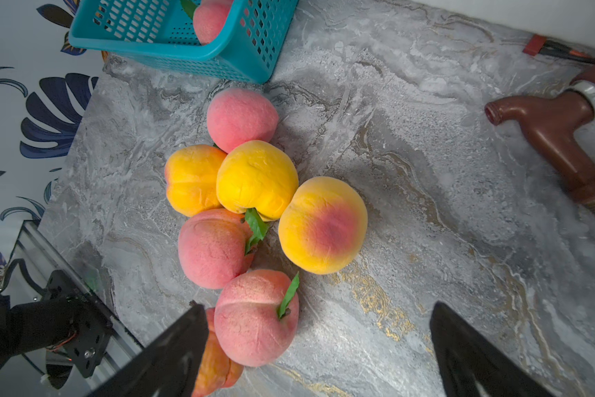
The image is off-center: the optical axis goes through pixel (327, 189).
Input: What translation, in mm, carries the fingertip point onto the brown tap? Express it along the camera axes: x right, y up, z backward.
Output: (171, 96, -81)
